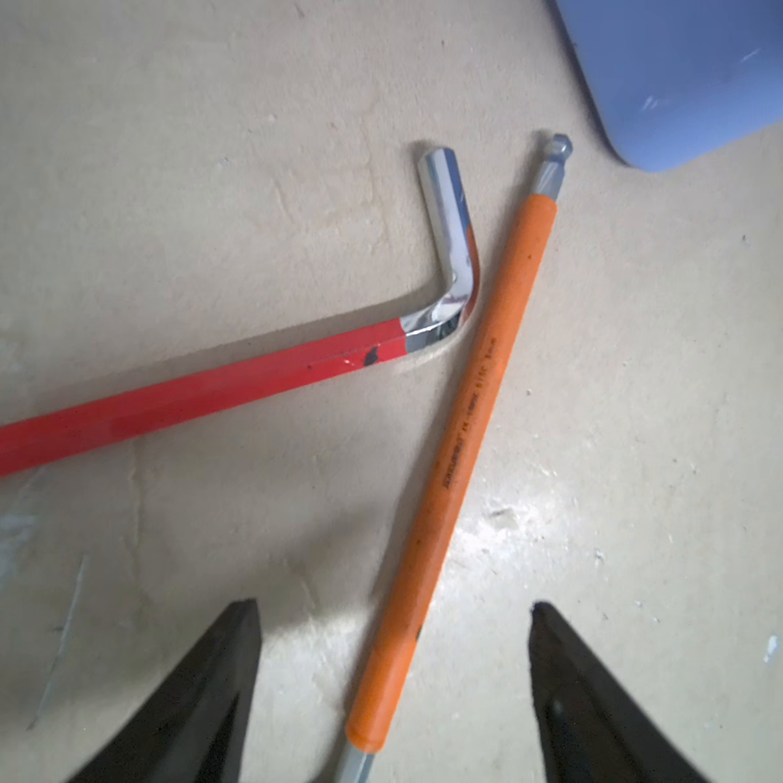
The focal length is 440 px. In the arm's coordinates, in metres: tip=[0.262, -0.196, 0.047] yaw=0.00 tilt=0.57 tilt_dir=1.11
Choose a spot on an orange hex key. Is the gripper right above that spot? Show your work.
Orange hex key: at (391, 656)
Where the gripper would land: (353, 570)
Gap right in the picture ~ 0.008 m
Gap up in the picture ~ -0.020 m
Picture right, in the arm's axes = (cos(yaw), sin(yaw)) = (cos(0.00), sin(0.00)) = (1.000, 0.000)
Picture up, in the arm's axes = (-sin(yaw), cos(yaw)) = (0.000, 1.000)
Move = gap right * picture right + gap up * picture up = 0.008 * (1.000, 0.000) + (-0.020) * (0.000, 1.000) = (0.008, -0.020) m
Target = tip + move = (0.262, -0.196) + (0.008, -0.020) = (0.270, -0.216) m
Distance to move = sqrt(0.008**2 + (-0.020)**2) = 0.022 m
Lined up (within 0.02 m)? 0.022 >= 0.02, so no
